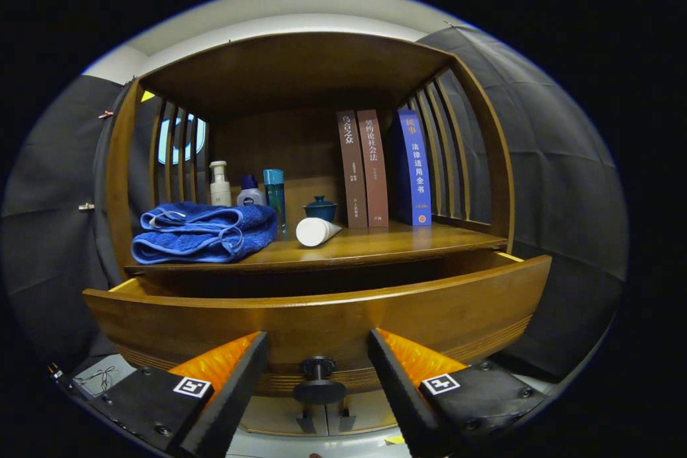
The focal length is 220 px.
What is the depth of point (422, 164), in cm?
34.2
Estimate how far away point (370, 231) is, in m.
0.35
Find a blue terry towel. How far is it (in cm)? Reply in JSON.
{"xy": [198, 233], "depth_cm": 22.4}
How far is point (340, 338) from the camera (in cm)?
13.7
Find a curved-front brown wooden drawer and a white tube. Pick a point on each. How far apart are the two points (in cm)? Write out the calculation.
Curved-front brown wooden drawer: at (460, 312), depth ≈ 13.7 cm
White tube: at (316, 229), depth ≈ 25.4 cm
Offset across the image ≈ 14.2 cm
Depth offset = 25.4 − 13.7 = 11.7 cm
Straight-line distance = √(offset across the image² + depth offset²) = √(14.2² + 11.7²) = 18.4 cm
